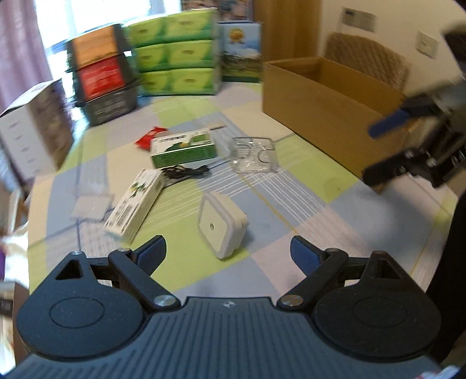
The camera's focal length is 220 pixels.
I'm trying to figure out if the checked tablecloth located at x=306, y=187 or the white plug adapter located at x=223, y=224 is closer to the camera. Which? Answer: The white plug adapter.
Give your best guess for how wide the white plug adapter located at x=223, y=224 is. Report lengths in cm. Answer: Roughly 6.9 cm.
How far back from the lens is the cardboard box located at x=329, y=96 in cm? Answer: Roughly 31.8 cm.
